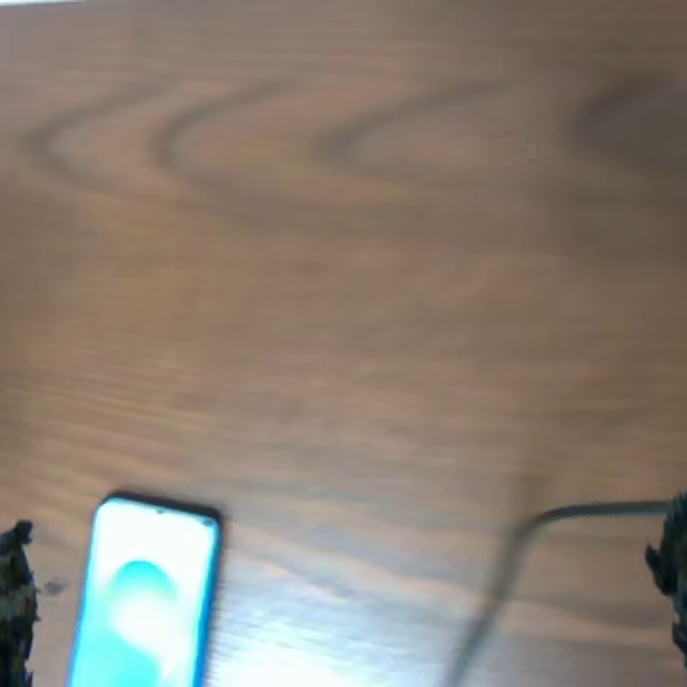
Is the phone at (x=159, y=535) located at the right of the gripper, in this picture? Return a boolean. Answer: False
remaining fingertip advance to the phone at (x=159, y=535) (centimeters)? Answer: That'd be 19.2 centimeters.
